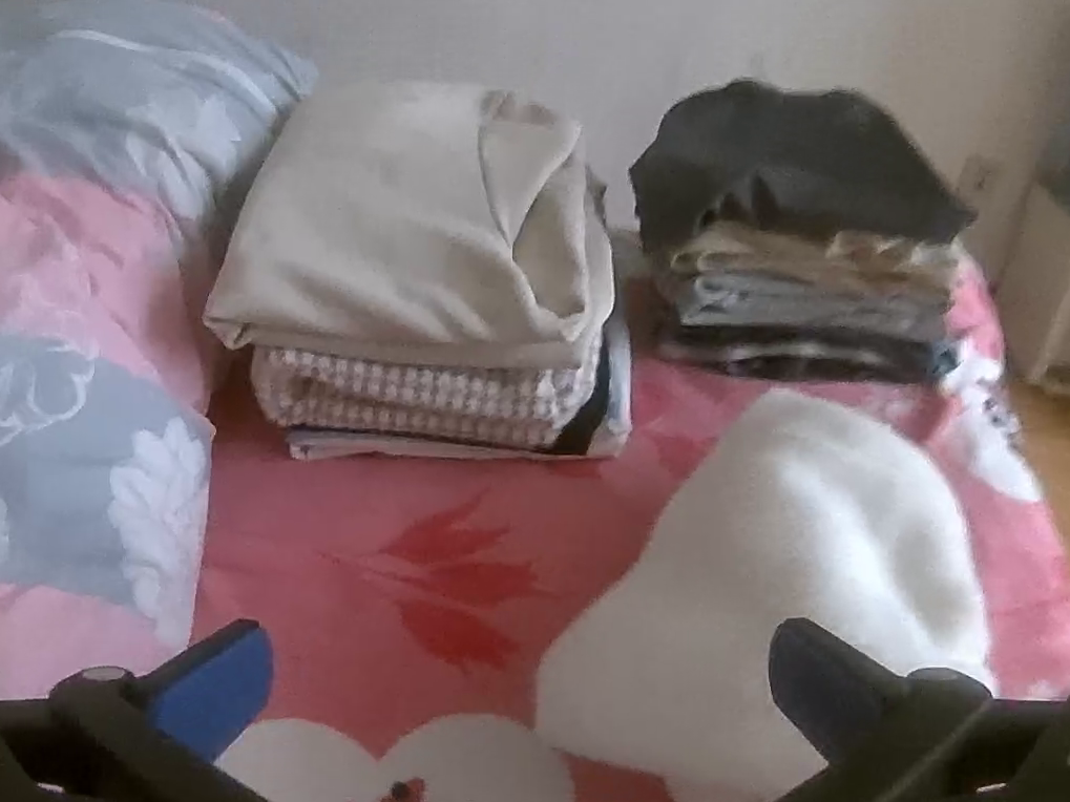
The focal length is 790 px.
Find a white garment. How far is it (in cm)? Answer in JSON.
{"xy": [410, 225], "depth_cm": 44.7}
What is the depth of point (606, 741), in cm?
33.2
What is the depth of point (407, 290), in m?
0.427
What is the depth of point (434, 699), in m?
0.412
